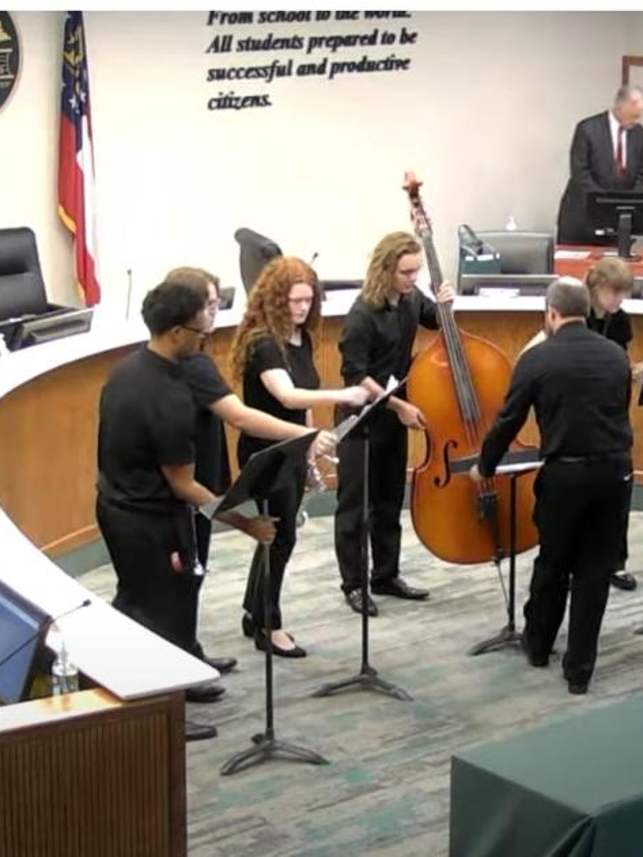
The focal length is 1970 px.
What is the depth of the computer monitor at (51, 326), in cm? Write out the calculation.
Edge pixels: (12, 340), (92, 321)
Real size: about 35.6 cm
Size in pixels = sqrt((92 - 12)^2 + (340 - 321)^2) = 82 px
Distance from the camera = focal length * real size / size in pixels = 1970 * 35.6 / 82 = 855.3 cm
